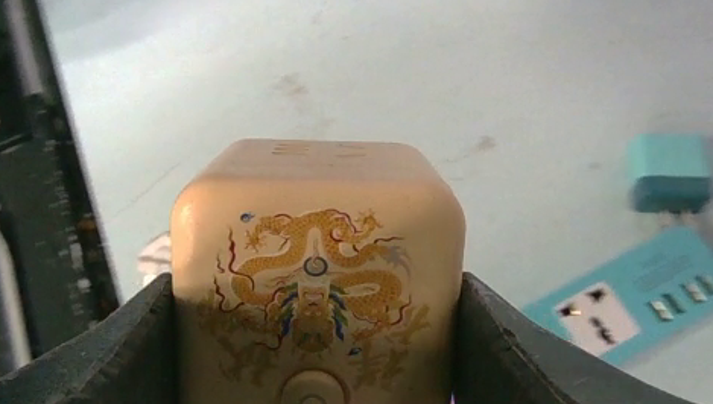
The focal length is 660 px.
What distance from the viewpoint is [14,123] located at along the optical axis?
0.488 m

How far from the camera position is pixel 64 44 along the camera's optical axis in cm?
53.0

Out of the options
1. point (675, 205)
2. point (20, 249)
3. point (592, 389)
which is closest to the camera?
point (592, 389)

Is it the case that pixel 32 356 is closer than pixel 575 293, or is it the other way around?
pixel 575 293

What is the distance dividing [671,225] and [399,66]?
213 millimetres

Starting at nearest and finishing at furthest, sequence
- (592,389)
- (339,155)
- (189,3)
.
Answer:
(592,389) → (339,155) → (189,3)

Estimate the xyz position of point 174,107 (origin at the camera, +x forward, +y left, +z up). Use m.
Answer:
(0.492, 0.139, 0.072)

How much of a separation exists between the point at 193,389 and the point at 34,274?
0.368 meters

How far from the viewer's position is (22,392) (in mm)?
81

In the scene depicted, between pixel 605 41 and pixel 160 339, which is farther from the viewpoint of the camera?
pixel 605 41

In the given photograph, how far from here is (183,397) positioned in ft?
0.423

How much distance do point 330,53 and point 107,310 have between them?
0.247 metres

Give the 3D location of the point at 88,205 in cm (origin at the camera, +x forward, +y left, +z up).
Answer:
(46.9, 19.7, -0.3)

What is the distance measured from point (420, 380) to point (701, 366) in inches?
12.36

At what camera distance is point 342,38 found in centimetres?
50.4

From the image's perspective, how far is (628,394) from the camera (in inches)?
3.18

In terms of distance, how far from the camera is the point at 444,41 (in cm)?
49.3

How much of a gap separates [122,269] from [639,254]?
0.325 m

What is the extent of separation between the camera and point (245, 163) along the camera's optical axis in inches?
5.20

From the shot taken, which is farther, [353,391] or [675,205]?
[675,205]

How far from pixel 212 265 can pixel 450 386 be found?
53 mm

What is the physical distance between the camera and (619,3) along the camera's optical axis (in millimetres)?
493

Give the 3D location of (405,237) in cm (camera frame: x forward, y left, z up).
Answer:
(12.1, -0.9, -0.7)
